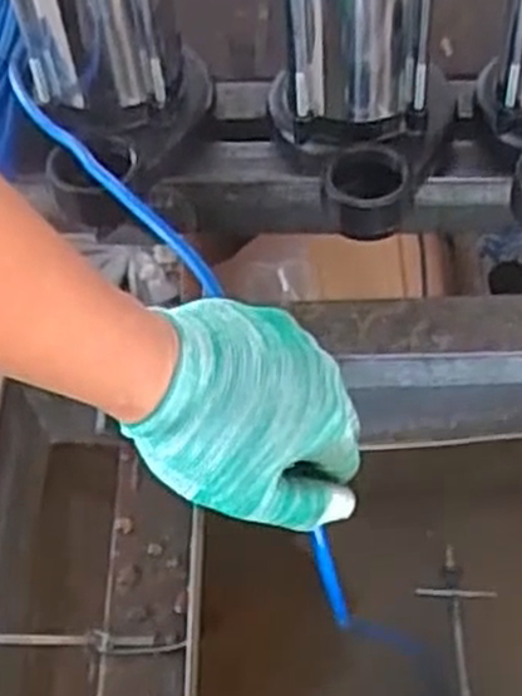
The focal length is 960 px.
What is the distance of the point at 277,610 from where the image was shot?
2.065 ft

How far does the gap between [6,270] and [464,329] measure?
11.45 inches

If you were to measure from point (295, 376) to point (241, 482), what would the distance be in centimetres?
5.7

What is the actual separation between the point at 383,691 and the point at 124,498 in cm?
22.2

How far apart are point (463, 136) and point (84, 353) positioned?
13.79 inches

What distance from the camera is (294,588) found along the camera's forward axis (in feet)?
2.084

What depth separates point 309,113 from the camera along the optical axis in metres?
0.608

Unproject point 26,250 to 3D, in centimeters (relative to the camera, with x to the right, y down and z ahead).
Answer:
(-8.3, -3.4, 35.8)

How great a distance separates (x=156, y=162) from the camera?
619 mm

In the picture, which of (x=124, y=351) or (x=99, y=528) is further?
(x=99, y=528)

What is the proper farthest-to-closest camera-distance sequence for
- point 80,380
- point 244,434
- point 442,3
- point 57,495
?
point 442,3, point 57,495, point 244,434, point 80,380

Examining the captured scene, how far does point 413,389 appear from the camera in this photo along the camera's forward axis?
576 mm

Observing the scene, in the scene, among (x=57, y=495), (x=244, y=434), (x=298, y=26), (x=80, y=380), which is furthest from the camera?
(x=57, y=495)

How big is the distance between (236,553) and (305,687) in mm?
98

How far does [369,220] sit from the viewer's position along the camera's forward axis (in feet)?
1.860

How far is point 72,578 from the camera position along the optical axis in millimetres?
665

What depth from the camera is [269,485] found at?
44.9 cm

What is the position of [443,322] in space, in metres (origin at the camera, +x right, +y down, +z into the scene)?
(0.107, -0.014, 0.560)

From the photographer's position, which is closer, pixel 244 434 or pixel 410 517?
pixel 244 434

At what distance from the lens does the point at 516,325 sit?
54.8 cm

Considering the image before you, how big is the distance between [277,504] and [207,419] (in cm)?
5.2

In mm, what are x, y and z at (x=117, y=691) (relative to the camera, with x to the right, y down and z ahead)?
(-68, 164, 455)

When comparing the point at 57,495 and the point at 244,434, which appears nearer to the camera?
the point at 244,434
